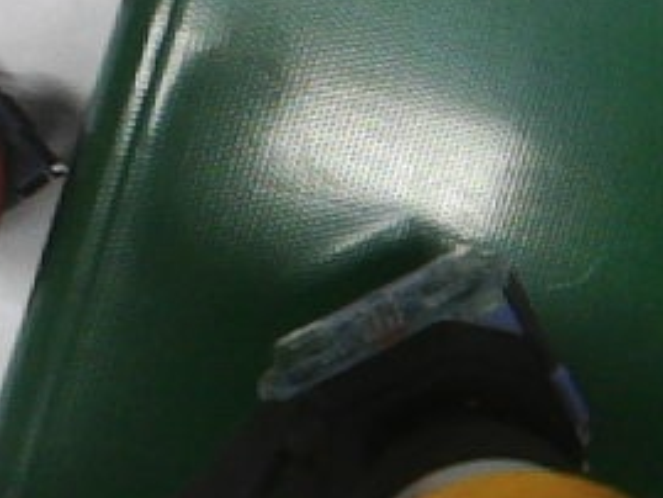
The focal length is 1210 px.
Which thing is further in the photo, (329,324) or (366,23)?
(366,23)

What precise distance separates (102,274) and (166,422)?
0.081 feet

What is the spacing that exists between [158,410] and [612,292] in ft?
0.25

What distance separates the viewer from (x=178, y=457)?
19.5 cm

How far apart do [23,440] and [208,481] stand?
94 millimetres

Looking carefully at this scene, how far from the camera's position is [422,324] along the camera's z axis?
0.542 feet

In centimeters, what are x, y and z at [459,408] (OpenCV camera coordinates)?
(1.6, 2.0, 15.4)

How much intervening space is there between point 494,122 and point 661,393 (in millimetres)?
55

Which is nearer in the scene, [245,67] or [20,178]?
[245,67]

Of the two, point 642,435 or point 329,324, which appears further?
point 642,435

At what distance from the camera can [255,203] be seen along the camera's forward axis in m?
0.19

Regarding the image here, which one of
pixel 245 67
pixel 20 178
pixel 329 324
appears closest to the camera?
pixel 329 324

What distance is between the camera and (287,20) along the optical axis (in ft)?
0.62

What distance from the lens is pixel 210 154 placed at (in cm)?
19.0

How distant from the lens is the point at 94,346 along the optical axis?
19.2cm

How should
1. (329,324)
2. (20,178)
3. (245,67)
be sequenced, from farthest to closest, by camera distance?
1. (20,178)
2. (245,67)
3. (329,324)

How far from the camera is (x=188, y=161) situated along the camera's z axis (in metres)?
0.19

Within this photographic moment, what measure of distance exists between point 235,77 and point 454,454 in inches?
3.10

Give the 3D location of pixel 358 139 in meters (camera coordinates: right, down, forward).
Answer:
(0.004, -0.017, 0.192)

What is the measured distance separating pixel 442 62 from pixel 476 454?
0.08 metres

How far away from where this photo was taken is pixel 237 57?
0.19 metres

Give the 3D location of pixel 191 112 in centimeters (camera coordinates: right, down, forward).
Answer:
(-2.1, -2.1, 18.9)

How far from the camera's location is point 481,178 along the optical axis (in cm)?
19.4
